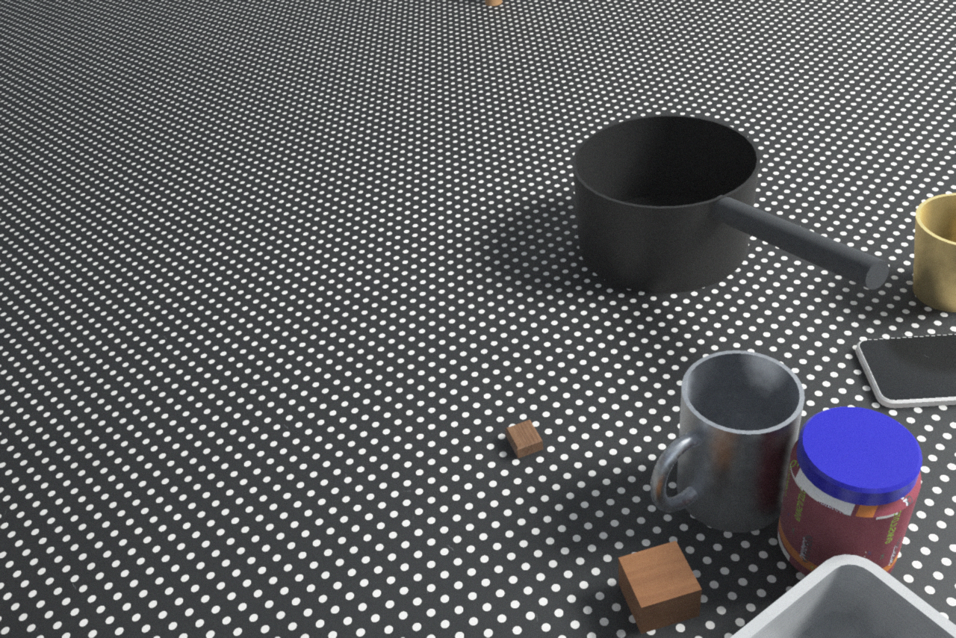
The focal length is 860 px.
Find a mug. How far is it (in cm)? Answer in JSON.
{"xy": [729, 459], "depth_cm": 55.0}
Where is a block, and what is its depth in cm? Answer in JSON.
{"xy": [659, 586], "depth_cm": 53.6}
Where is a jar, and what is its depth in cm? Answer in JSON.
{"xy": [849, 488], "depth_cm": 49.3}
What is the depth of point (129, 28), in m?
1.527
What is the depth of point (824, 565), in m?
0.508
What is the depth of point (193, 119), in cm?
120.8
